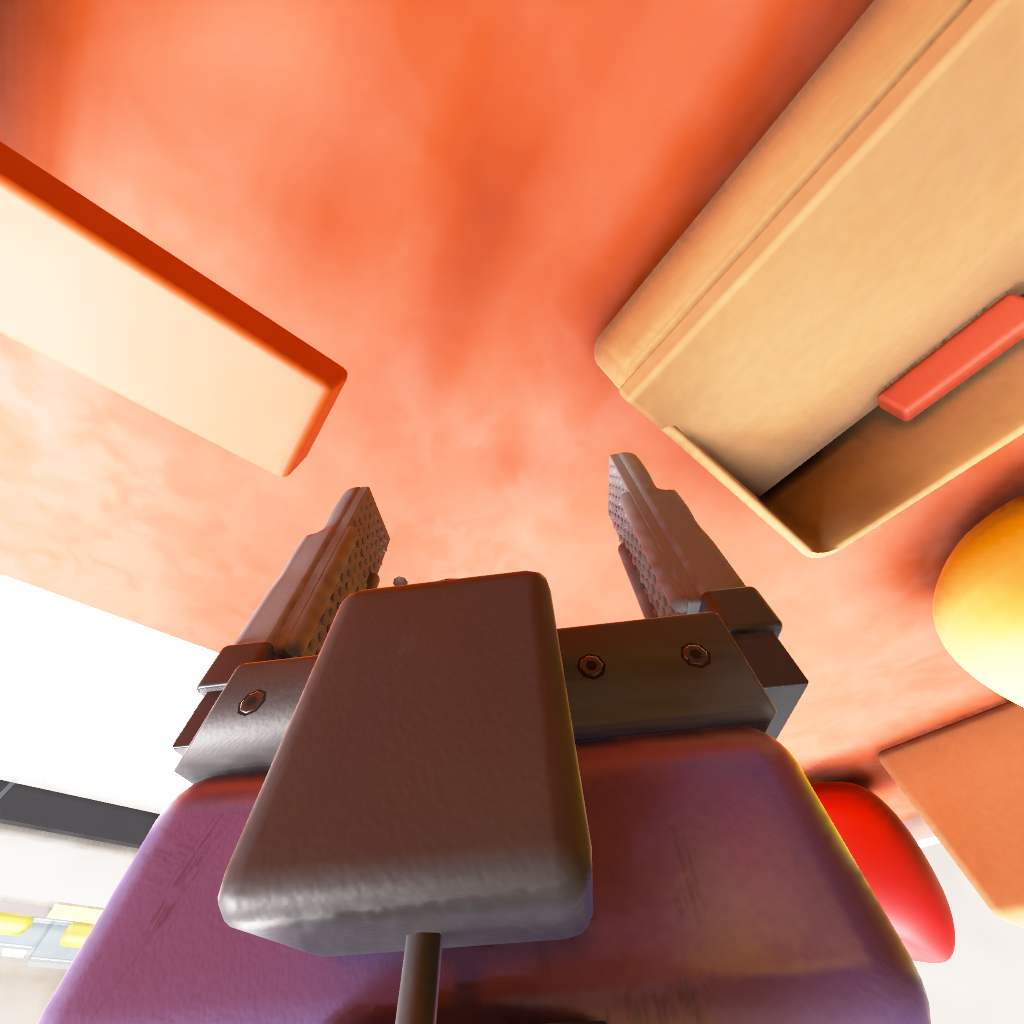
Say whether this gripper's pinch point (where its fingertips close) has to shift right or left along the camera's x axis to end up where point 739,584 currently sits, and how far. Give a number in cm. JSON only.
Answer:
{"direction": "right", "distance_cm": 6.1}

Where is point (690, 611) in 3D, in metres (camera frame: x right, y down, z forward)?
(0.041, 0.023, 0.088)

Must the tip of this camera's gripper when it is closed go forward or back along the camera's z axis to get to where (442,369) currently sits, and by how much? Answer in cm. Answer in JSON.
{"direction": "forward", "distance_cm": 2.2}

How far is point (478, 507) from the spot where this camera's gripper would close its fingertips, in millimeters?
66

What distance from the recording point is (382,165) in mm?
141

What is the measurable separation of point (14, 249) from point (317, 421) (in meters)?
0.054

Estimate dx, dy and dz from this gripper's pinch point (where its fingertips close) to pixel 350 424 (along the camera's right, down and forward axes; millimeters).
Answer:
(-75, -39, 37)

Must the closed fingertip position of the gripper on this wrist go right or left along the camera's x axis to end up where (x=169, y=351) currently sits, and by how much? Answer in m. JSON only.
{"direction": "left", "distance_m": 0.062}

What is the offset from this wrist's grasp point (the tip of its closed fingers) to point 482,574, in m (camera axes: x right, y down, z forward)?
(-0.012, 0.047, 0.094)

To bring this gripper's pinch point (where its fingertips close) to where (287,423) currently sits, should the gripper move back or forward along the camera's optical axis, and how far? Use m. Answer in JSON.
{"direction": "back", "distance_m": 0.071}

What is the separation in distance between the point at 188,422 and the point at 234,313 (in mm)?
27

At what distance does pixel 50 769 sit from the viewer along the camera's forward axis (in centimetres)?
203.1

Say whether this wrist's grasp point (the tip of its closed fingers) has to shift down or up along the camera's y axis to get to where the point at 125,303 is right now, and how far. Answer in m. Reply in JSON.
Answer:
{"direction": "up", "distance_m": 0.035}

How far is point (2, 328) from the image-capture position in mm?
75

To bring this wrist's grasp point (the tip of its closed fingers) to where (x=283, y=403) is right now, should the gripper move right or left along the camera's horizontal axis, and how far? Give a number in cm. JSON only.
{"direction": "left", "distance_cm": 4.3}

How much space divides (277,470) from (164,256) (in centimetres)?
4.6

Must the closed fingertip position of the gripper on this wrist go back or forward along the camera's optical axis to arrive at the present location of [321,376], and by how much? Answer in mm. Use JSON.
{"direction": "back", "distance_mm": 75}

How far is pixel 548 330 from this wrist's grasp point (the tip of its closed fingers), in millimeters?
81

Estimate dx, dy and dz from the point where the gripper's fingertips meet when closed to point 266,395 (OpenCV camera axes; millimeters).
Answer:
(-46, -20, -74)

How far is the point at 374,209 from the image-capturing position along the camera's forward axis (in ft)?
0.484
